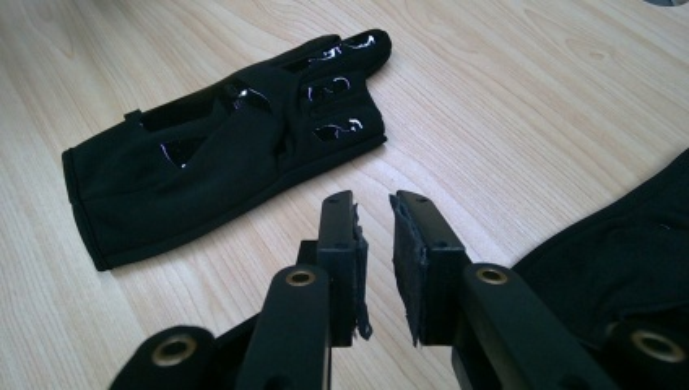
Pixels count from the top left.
How long is the black glove located at (x=199, y=156), as best you can tell?
A) 272mm
B) 402mm
C) 184mm
C) 184mm
Checking: how far is the black fabric located at (x=606, y=272) from my camera right now?
A) 184mm
B) 120mm
A) 184mm
Depth estimate for the black glove located at (x=199, y=156), please.
A) 308mm
B) 207mm
B) 207mm
